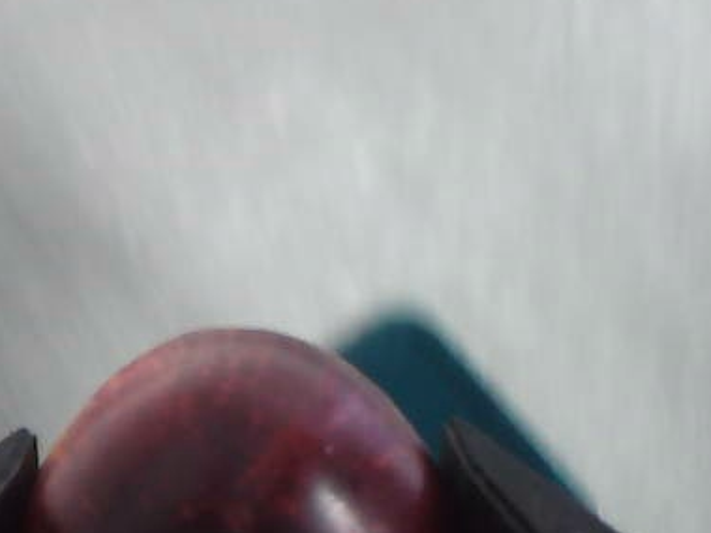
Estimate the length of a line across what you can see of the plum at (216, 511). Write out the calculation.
Physical span ≈ 4.9 cm
Opposite edges: (30, 511), (439, 511)
Apparent span = 439 - 30 = 409 px
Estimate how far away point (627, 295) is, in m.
0.537
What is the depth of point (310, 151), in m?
0.572
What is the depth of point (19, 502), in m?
0.110
